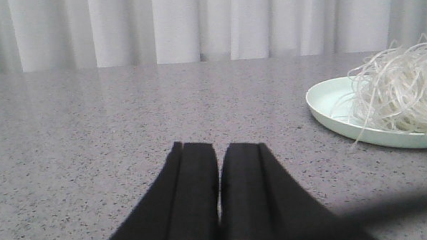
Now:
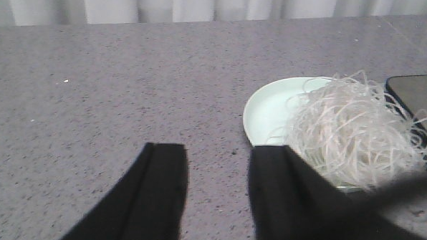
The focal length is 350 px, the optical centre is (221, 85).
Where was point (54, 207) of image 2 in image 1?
[129, 160]
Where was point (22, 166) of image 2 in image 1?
[100, 139]
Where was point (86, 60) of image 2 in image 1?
[156, 82]
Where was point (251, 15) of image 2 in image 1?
[304, 52]
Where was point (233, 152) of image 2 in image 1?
[299, 127]
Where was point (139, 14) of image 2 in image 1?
[201, 57]
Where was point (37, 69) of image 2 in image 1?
[114, 88]
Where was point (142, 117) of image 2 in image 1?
[207, 109]
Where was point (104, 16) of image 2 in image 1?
[171, 57]
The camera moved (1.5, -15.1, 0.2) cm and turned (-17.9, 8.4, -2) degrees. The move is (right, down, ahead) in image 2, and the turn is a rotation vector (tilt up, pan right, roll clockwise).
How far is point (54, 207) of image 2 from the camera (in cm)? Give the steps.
Match in image 1: (129, 160)
Lens distortion: small
Without the rotation = (129, 160) rotated by (17.9, -8.4, 2) degrees = (72, 46)
Shift in y = 46 - 207 = -161 px
Pixels from centre = 46 - 85 = -39 px
Depth = (focal length * move down - pixels from centre * move ahead) / shift = (350 * (-15.1) - (-39) * 0.2) / (-161) = (-5285 - (-7.8)) / (-161) = -5277.2 / (-161) = 32.8 cm
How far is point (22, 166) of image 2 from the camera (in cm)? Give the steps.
Match in image 1: (100, 139)
Lens distortion: small
Without the rotation = (100, 139) rotated by (17.9, -8.4, 2) degrees = (38, 23)
Shift in y = 23 - 166 = -143 px
Pixels from centre = 23 - 85 = -62 px
Depth = (focal length * move down - pixels from centre * move ahead) / shift = (350 * (-15.1) - (-62) * 0.2) / (-143) = (-5285 - (-12.4)) / (-143) = -5272.6 / (-143) = 36.9 cm
